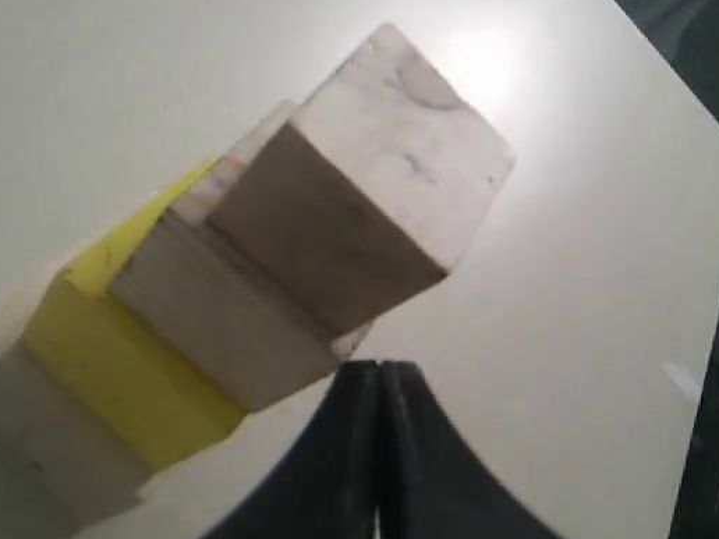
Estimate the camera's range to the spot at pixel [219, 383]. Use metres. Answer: 0.176
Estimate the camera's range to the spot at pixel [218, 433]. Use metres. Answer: 0.181
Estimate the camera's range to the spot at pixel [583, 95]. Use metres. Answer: 0.644
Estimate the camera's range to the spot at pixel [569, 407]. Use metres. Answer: 0.466
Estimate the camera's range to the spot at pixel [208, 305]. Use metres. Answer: 0.155
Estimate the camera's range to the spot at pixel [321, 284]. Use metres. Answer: 0.135
